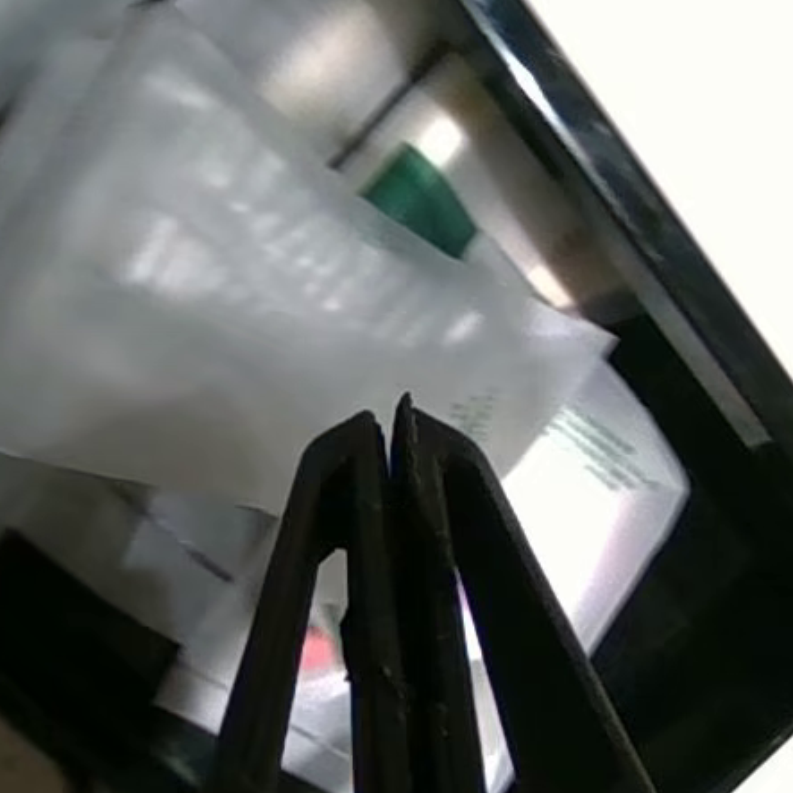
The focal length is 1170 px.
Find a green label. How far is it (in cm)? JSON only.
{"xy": [423, 199], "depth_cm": 18.4}
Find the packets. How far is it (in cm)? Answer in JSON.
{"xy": [203, 283], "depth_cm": 16.9}
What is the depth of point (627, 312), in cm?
19.8
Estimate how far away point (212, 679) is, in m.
0.19
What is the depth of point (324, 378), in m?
0.17
